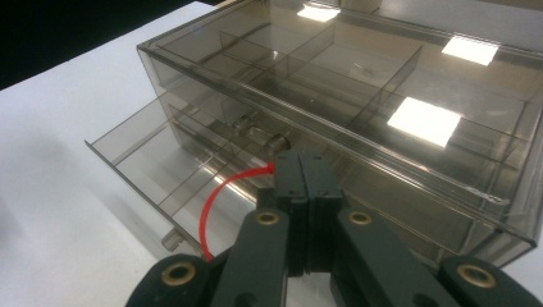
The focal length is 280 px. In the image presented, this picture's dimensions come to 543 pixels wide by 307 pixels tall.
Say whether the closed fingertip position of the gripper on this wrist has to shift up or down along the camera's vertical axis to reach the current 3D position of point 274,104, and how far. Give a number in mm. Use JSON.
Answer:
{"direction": "up", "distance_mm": 32}

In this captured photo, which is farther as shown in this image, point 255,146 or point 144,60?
point 144,60

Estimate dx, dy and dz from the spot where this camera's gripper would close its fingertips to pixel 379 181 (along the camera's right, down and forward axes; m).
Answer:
(0.038, 0.005, 0.007)

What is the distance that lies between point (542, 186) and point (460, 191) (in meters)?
0.029

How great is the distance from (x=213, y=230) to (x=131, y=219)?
0.070 metres

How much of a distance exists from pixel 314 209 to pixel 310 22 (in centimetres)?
20.6

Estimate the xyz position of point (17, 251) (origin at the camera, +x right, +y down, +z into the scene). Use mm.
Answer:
(-196, 76, 214)

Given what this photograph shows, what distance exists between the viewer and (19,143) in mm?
294

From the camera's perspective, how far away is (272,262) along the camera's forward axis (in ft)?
0.184

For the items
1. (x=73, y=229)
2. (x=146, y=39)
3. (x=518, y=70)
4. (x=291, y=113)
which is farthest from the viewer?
(x=146, y=39)

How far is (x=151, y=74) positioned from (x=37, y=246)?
0.161 meters

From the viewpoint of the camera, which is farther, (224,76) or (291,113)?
(224,76)

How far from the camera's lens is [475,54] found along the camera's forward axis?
0.572 feet

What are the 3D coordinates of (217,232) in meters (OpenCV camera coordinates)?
(-0.041, 0.060, 0.212)

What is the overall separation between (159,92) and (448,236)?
8.18 inches

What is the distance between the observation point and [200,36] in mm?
217

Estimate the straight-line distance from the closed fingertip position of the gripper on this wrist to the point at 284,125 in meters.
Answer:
0.036

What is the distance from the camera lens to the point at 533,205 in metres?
0.095

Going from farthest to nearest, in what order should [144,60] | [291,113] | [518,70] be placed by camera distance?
[144,60] → [518,70] → [291,113]

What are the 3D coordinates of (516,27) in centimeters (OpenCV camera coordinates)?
(126.6, -65.0, 142.9)

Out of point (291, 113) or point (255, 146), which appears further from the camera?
point (255, 146)

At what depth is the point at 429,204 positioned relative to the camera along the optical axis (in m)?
0.108

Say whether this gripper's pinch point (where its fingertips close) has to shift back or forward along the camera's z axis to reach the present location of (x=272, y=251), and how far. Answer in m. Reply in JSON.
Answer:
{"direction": "back", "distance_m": 0.053}

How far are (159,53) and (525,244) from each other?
0.696ft

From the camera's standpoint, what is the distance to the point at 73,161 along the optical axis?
27.2 centimetres

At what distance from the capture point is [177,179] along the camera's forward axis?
0.248m

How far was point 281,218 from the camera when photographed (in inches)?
2.80
